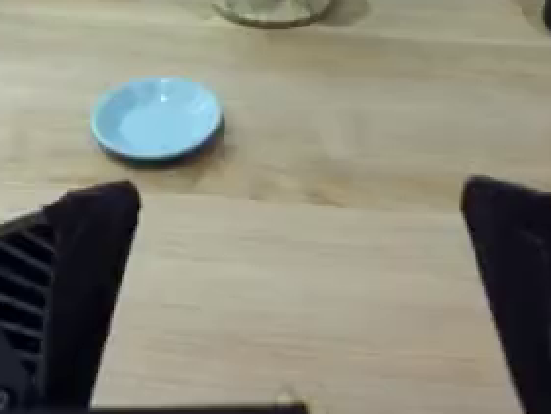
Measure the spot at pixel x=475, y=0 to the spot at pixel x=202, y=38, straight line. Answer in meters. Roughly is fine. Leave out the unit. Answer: 0.22
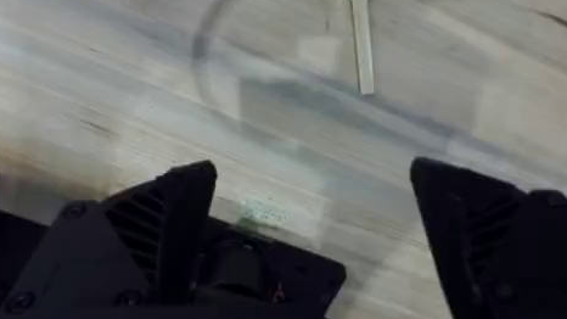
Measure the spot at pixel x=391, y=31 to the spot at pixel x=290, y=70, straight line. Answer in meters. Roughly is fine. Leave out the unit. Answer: 0.08
